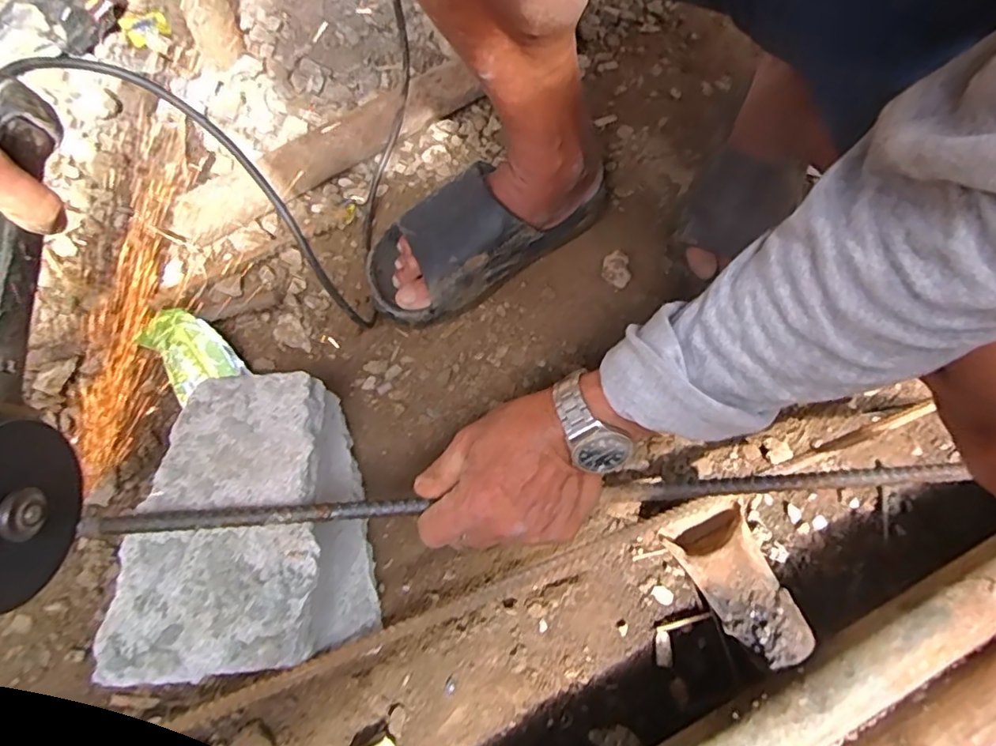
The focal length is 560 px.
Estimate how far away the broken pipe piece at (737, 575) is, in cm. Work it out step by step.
Edge pixels: (695, 514), (782, 669)
Actual size ≈ 13.5 cm
Size in pixels = √((782 − 695)² + (669 − 514)²) = 178 px
Depth = focal length × actual size / size in pixels = 560 × 13.5 / 178 = 42.5 cm
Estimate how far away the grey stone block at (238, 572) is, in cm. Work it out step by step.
Edge pixels: (238, 375), (236, 672)
Actual size ≈ 21.7 cm
Size in pixels = √((238 − 236)² + (672 − 375)²) = 297 px
Depth = focal length × actual size / size in pixels = 560 × 21.7 / 297 = 40.9 cm
